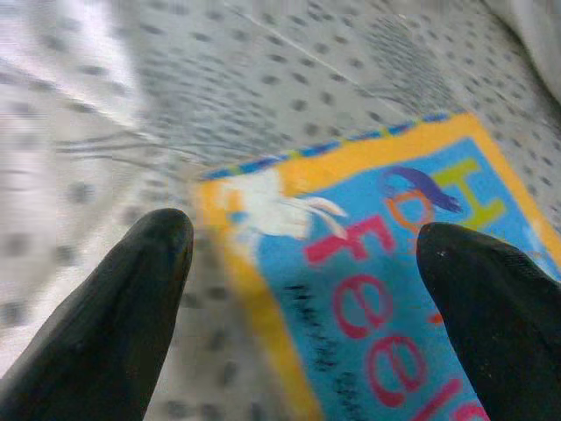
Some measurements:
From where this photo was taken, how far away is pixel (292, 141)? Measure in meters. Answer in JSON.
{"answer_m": 0.158}
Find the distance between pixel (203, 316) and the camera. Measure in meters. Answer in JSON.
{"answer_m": 0.115}
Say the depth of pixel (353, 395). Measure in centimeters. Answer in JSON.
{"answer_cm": 11.7}
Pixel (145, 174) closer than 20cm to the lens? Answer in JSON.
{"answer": true}
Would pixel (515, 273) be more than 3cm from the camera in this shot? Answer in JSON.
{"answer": true}
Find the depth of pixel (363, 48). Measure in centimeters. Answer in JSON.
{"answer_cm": 20.8}
